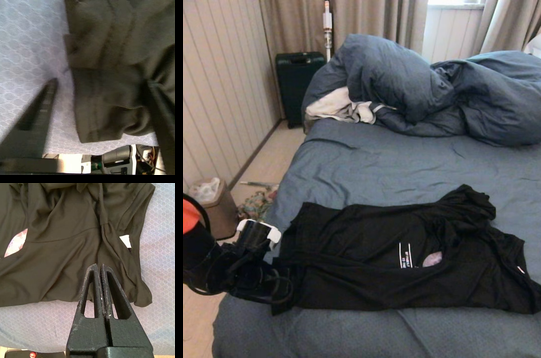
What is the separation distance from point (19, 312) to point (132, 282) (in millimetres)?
231

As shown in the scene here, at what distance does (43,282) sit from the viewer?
291 mm

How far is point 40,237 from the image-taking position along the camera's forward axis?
28.9 cm

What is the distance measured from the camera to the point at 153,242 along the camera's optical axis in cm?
28.2

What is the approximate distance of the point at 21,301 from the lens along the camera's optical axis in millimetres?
302

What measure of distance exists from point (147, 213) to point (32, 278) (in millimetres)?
245

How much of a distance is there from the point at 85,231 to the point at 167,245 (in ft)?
0.485

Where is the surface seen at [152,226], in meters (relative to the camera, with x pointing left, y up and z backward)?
(-0.118, 0.079, -0.281)

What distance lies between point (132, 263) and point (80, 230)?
0.357 feet

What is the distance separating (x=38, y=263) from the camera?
0.965 ft

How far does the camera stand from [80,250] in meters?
0.282

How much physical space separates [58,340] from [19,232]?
0.230 metres

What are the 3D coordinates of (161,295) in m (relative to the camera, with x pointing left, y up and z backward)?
(-0.132, -0.044, -0.281)

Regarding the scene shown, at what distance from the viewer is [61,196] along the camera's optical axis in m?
0.283

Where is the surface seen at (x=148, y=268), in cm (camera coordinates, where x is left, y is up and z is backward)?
(-11.1, 0.4, -28.2)

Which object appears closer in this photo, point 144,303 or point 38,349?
point 144,303

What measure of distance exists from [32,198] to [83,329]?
0.274m

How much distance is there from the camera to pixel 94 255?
27.9cm

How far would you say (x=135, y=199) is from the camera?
279mm
